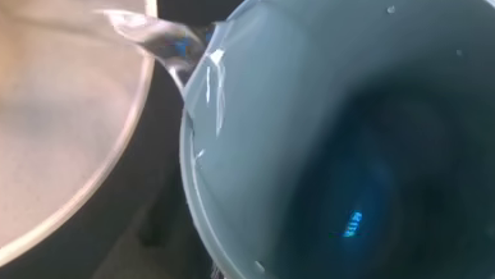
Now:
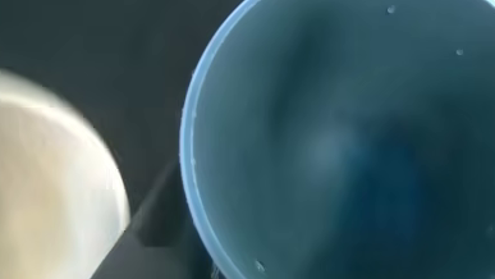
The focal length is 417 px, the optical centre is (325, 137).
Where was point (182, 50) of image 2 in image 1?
out of view
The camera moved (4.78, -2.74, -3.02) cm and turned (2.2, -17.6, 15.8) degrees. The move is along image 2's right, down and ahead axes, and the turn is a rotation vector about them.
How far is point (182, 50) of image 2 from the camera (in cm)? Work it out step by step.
In image 1: out of view, so can't triangulate
Depth ≈ 27.4 cm
